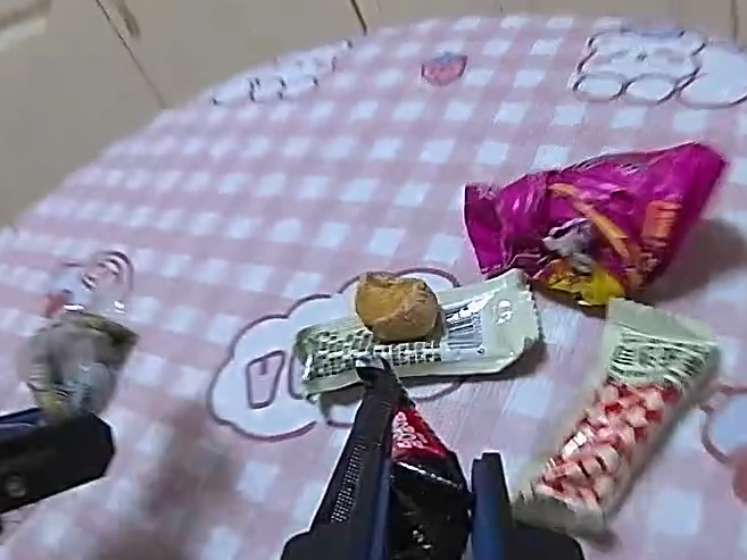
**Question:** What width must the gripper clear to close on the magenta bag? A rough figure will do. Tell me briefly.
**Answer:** Around 4 cm across.

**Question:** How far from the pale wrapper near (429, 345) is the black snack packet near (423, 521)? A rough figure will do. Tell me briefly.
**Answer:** About 10 cm apart.

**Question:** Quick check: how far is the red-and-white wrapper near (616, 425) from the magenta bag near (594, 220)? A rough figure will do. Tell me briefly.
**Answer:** Looks like 6 cm.

